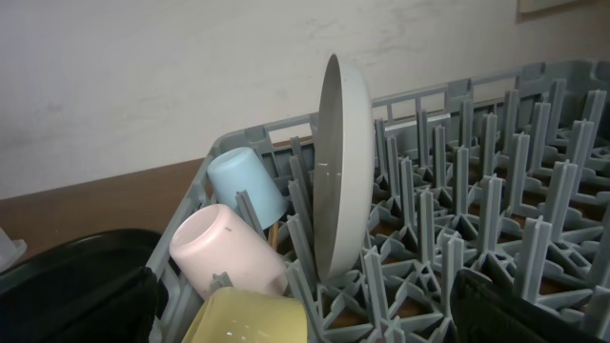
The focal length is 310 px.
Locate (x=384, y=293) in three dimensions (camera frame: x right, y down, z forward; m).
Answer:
(0.059, 0.089, 0.222)

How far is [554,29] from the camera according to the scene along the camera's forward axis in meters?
0.515

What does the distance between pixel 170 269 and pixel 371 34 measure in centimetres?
47.8

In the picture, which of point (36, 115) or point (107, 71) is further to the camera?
point (36, 115)

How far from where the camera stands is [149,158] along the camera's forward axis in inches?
26.24

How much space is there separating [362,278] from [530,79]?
35.7cm

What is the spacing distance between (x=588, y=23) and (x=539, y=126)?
0.346 m

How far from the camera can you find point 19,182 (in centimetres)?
70.7

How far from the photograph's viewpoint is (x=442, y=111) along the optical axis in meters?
0.430

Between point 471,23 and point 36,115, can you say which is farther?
point 36,115

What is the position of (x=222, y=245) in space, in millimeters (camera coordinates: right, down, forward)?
(-59, 55, 229)

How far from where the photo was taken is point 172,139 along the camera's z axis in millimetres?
643

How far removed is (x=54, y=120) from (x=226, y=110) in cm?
36.3

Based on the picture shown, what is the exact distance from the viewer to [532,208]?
0.302m

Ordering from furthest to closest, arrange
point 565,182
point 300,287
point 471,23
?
point 471,23 > point 565,182 > point 300,287

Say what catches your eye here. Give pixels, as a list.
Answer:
- thin wooden chopstick (274, 237)
- plate (338, 163)
- bowl (257, 319)

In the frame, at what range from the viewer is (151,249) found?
40.2 cm

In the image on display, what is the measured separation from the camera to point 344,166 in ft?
0.557
